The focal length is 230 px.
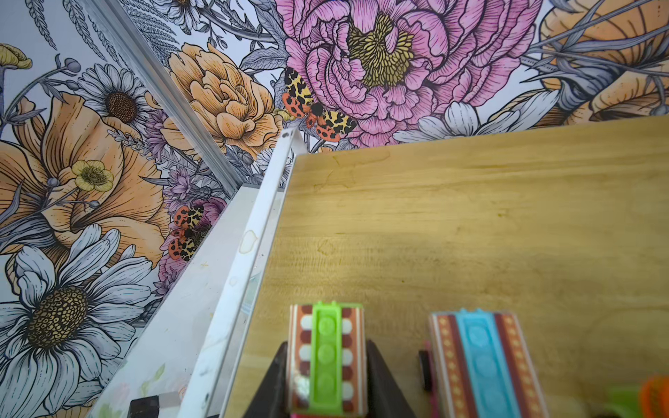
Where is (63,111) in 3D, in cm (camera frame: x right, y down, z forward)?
(-45.9, -18.0, 40.7)

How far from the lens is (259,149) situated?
0.614 metres

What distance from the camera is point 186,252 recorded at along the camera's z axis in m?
0.657

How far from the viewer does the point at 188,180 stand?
0.635 meters

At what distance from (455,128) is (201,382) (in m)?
0.441

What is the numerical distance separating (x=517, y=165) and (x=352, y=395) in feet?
0.490

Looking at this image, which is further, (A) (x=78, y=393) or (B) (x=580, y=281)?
(A) (x=78, y=393)

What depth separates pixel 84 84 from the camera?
0.426m

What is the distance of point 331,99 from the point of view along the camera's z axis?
427mm

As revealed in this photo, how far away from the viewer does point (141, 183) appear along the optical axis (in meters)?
0.533

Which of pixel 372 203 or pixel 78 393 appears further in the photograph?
pixel 78 393

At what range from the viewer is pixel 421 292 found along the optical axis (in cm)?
11.2

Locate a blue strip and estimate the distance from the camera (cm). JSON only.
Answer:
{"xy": [482, 362], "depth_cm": 6.7}

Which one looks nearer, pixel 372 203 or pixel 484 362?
pixel 484 362

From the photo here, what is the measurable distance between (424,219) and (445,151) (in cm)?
5.5

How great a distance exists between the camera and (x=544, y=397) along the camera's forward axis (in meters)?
0.083

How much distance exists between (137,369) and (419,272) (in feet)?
2.051

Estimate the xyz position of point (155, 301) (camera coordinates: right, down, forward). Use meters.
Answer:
(-0.442, 0.192, 0.599)
